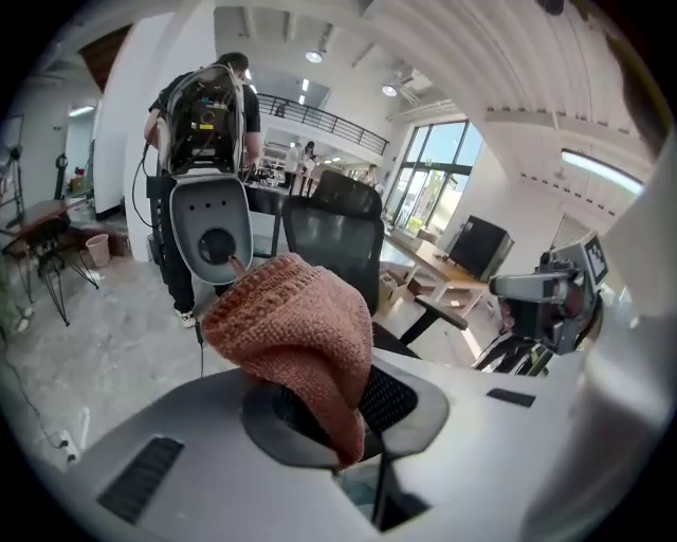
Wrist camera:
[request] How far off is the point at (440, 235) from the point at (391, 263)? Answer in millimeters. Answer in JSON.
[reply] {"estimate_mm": 2719}
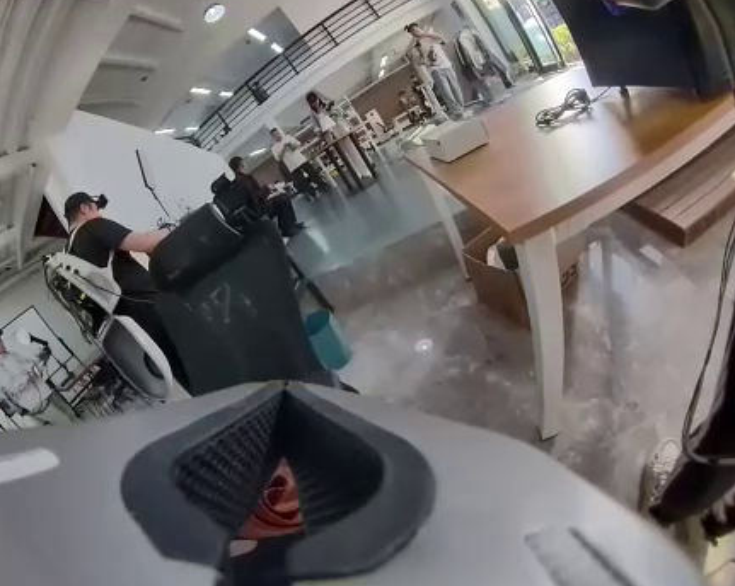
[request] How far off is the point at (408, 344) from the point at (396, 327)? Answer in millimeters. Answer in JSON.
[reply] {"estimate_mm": 163}
